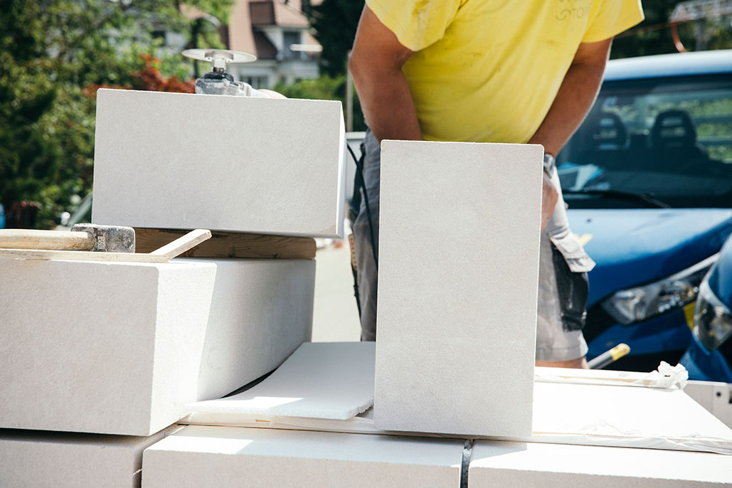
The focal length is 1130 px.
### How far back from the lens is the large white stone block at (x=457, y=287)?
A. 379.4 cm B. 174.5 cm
B.

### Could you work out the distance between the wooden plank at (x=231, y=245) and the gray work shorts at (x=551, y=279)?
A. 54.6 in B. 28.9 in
B.

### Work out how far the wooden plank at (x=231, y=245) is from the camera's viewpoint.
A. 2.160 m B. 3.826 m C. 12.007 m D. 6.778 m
A.

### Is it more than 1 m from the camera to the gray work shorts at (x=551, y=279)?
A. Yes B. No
A.

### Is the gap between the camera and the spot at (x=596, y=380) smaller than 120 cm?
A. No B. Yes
A.

